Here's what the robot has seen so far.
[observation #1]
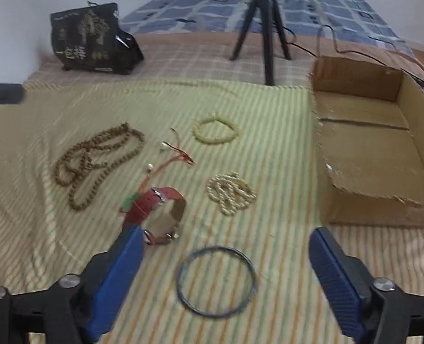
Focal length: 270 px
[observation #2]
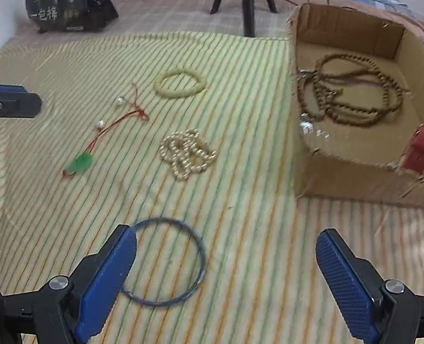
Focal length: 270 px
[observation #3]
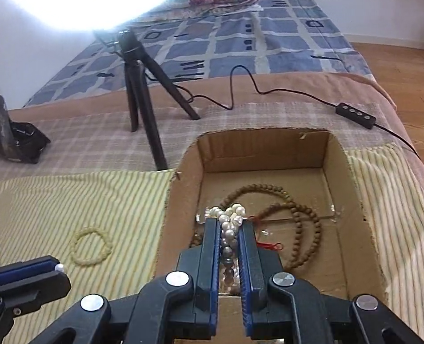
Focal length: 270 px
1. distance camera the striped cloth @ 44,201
The depth is 14.6 inches.
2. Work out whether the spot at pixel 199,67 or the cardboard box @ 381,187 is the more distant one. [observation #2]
Farther: the spot at pixel 199,67
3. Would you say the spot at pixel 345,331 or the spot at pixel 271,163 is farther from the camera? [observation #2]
The spot at pixel 271,163, by depth.
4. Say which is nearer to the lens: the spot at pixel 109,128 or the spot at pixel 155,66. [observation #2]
The spot at pixel 109,128.
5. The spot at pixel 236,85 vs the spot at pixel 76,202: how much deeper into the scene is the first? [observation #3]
I'd say 6.0 inches.
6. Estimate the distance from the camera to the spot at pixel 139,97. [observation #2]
Roughly 11.6 inches.
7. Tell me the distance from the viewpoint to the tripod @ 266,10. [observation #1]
Somewhere near 15.0 inches.
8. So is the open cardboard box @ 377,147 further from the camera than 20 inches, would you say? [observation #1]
no
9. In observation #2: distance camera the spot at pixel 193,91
Looks like 11.5 inches.
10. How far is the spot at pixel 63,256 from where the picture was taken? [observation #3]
It's about 11.8 inches away.
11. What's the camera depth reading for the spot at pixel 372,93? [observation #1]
It's 14.9 inches away.
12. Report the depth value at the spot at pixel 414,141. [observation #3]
Somewhere near 30.0 inches.
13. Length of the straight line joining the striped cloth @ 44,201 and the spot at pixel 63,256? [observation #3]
approx 4.8 inches
